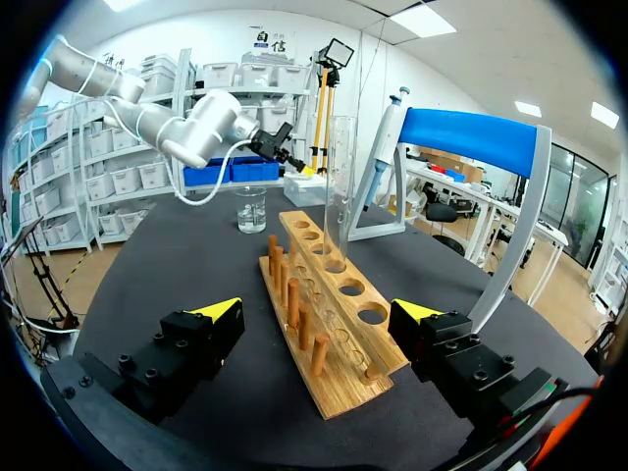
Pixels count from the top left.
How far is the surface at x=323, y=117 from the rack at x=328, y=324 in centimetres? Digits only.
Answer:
229
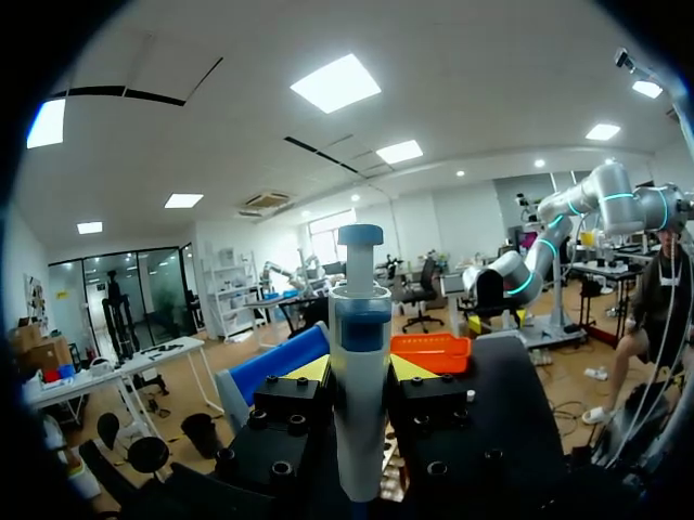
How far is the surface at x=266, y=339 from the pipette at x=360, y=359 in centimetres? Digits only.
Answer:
429
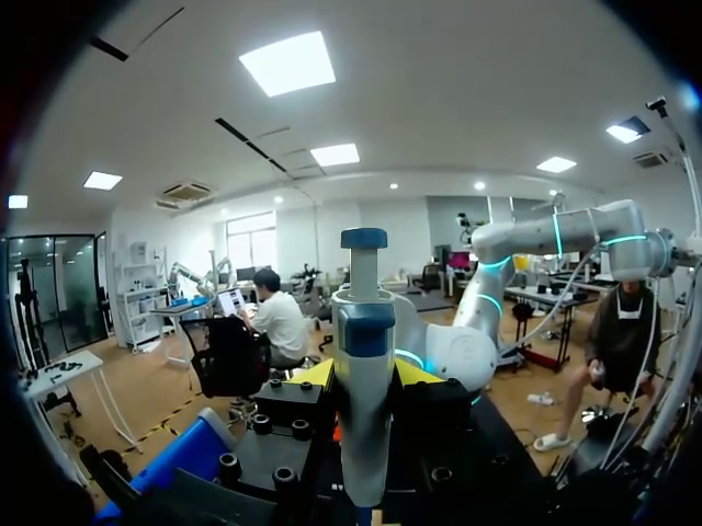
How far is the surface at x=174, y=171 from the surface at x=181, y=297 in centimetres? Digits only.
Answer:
184
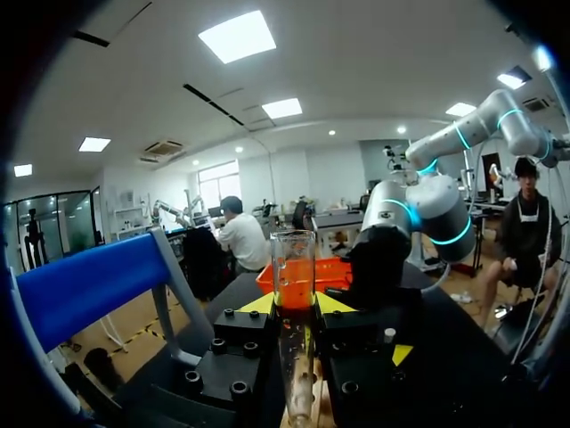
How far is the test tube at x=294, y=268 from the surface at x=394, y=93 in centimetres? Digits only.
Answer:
344
